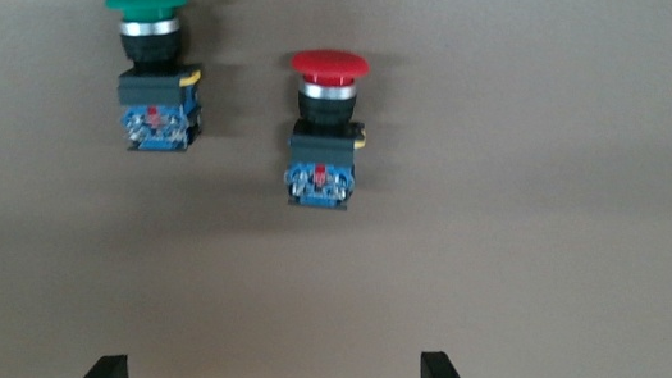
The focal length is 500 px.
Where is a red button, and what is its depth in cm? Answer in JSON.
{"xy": [325, 67], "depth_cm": 23.5}
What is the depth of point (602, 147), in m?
0.267
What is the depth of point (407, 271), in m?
0.307
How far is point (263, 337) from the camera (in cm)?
33.7
